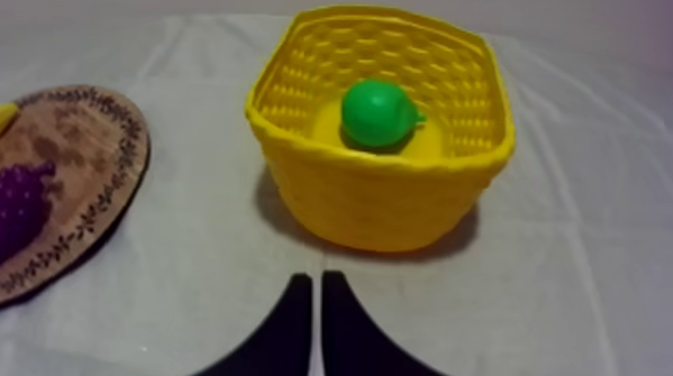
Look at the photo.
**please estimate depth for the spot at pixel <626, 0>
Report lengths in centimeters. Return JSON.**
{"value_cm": 55.8}

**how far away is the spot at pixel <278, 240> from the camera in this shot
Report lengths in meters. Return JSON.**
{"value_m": 0.330}

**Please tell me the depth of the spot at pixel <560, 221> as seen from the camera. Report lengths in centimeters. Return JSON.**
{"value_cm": 36.2}

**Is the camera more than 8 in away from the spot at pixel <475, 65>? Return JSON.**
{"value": true}

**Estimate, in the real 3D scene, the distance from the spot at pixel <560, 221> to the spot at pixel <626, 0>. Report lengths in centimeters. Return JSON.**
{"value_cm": 48.1}

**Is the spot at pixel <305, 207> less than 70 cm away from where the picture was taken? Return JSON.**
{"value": true}

